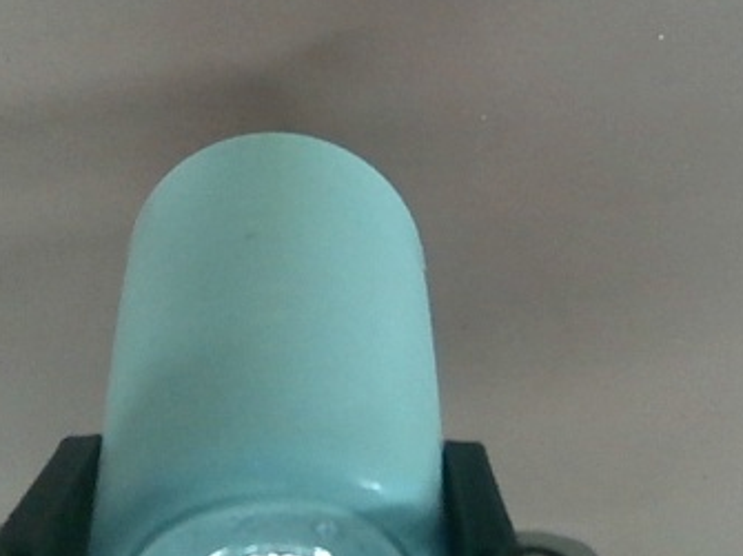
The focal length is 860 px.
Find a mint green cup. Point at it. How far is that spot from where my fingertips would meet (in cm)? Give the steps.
Where the fingertips would meet: pixel (279, 481), depth ≈ 16.4 cm
Mint green cup: pixel (269, 537), depth ≈ 12.4 cm
Ahead = object depth - fingertip depth = 12.4 - 16.4 = -4.0 cm
Right of the fingertips ≈ 0.1 cm
Down from the fingertips ≈ -0.6 cm
Distance = sqrt(ahead^2 + right^2 + down^2) = sqrt((-4.0)^2 + 0.1^2 + (-0.6)^2) = 4.0 cm
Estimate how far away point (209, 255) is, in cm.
15.9
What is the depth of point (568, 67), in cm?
29.9
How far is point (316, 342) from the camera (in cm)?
14.1
